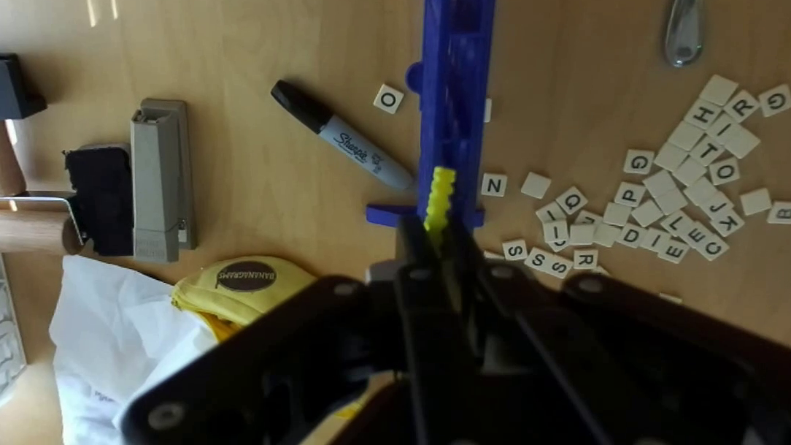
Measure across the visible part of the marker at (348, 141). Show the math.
Real size ~ 13.6 cm
Edges: (275, 84), (408, 188)
Apparent size = sqrt((408 - 275)**2 + (188 - 84)**2) = 169 px
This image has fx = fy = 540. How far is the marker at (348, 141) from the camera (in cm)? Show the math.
Distance from the camera = focal length * real size / apparent size = 540 * 13.6 / 169 = 43.5 cm
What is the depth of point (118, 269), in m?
0.501
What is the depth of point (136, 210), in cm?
42.9
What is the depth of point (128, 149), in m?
0.450
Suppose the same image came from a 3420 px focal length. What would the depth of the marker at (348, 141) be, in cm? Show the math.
Distance from the camera = focal length * real size / apparent size = 3420 * 13.6 / 169 = 275.2 cm
